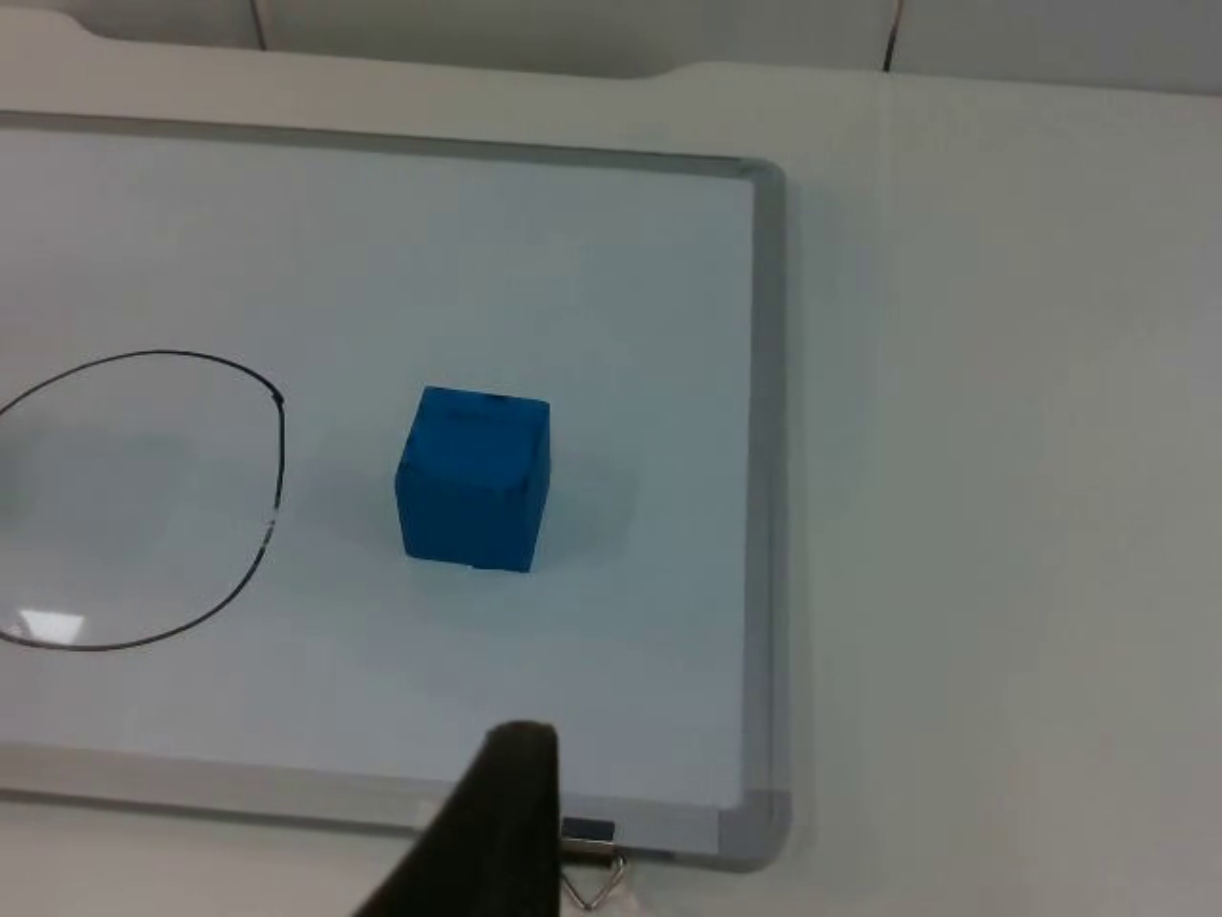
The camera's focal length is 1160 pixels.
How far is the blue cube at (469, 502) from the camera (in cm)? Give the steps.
Actual size ≈ 6.6 cm
Opposite edges: (461, 562), (484, 394)
Size in pixels = sqrt((484 - 461)^2 + (562 - 394)^2) = 170 px
Distance from the camera = focal length * actual size / size in pixels = 1160 * 6.6 / 170 = 45.0 cm
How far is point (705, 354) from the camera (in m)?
0.531
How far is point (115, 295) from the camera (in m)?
0.556
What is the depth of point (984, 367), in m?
0.532
